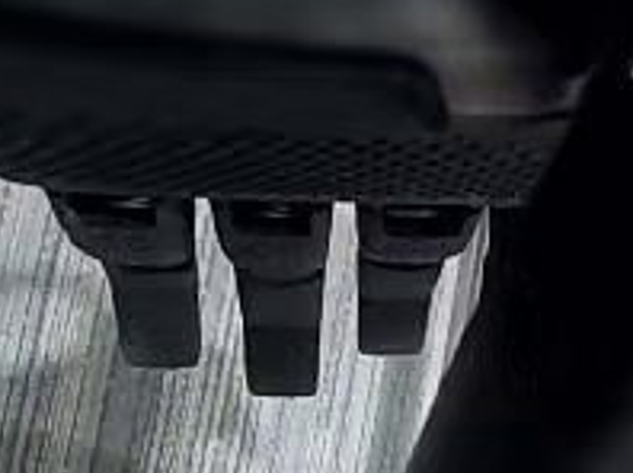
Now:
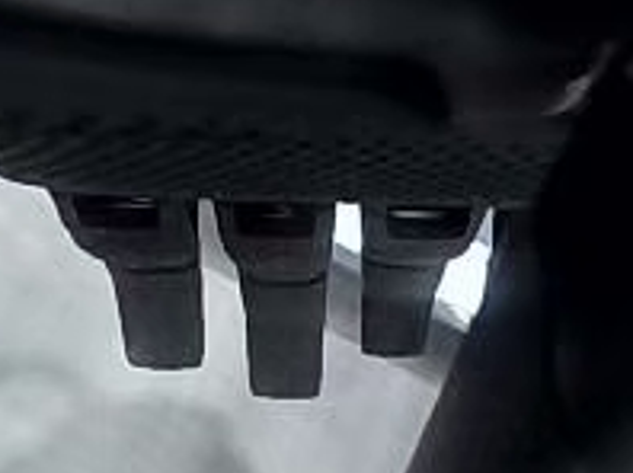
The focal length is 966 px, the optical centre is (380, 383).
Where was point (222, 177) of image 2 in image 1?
on the gripper
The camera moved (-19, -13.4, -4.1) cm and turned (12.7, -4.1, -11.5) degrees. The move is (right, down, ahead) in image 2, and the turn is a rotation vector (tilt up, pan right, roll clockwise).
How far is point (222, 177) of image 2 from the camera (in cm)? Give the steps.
Same point in image 1: it moves with the camera, so can't triangulate
Depth ≈ 8.4 cm
